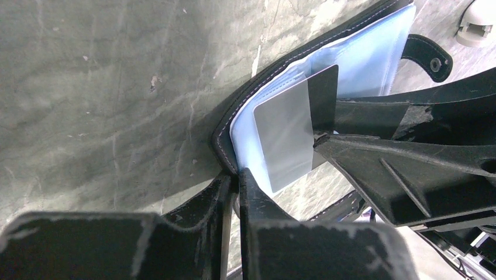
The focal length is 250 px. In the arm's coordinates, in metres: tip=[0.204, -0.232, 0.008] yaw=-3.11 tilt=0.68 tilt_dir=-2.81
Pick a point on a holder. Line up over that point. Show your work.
Holder: pixel (362, 64)
Where the gripper would land: (231, 165)
Offset right in the picture ≈ 0.089 m
Offset up in the picture ≈ 0.047 m
Picture right, in the arm's axes = (cos(yaw), sin(yaw)) = (cos(-3.11), sin(-3.11)) = (-1.000, -0.032)
Picture up, in the arm's axes = (-sin(yaw), cos(yaw)) = (0.032, -1.000)
Move = offset right · picture right + offset up · picture up = 0.089 · (-1.000, -0.032) + 0.047 · (0.032, -1.000) = (-0.087, -0.050) m
Target = tip + move = (0.204, -0.232) + (-0.087, -0.050) = (0.117, -0.282) m
Length of the move = √((-0.087)² + (-0.050)²) = 0.100 m
Lined up before the move (within 0.02 m)? 0.100 ≥ 0.02, so no
